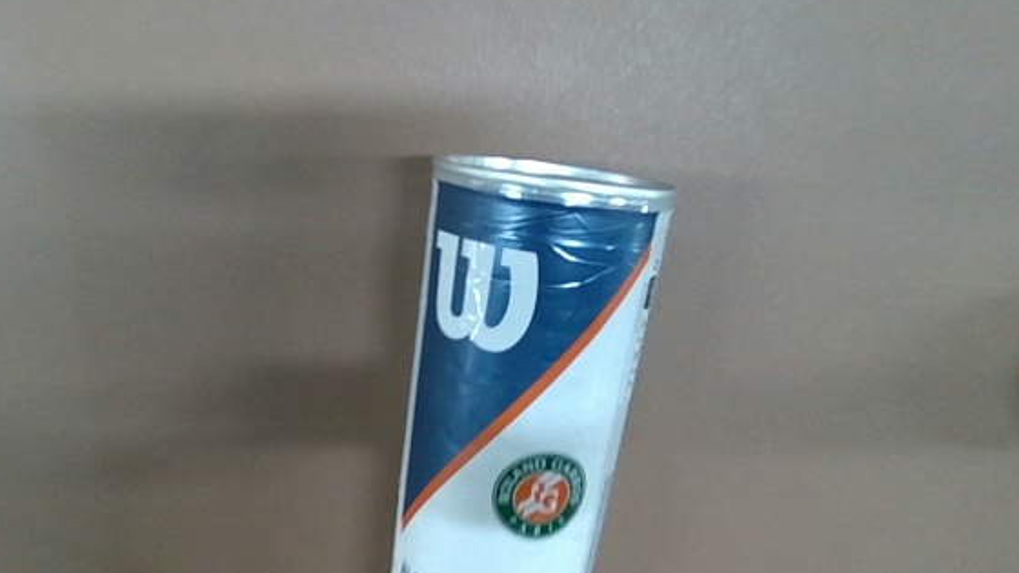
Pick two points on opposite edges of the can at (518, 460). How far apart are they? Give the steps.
True size ≈ 6.8 cm
Edge pixels: (404, 448), (612, 471)
Size in the image = √((612 - 404)² + (471 - 448)²) = 209 px
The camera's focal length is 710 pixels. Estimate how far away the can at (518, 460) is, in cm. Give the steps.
Depth = focal length · true size / size in the image = 710 · 6.8 / 209 = 23.1 cm
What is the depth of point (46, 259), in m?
0.264
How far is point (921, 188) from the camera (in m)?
0.251
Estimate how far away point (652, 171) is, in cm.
25.1
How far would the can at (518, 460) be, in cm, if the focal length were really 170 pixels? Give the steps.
Depth = focal length · true size / size in the image = 170 · 6.8 / 209 = 5.5 cm
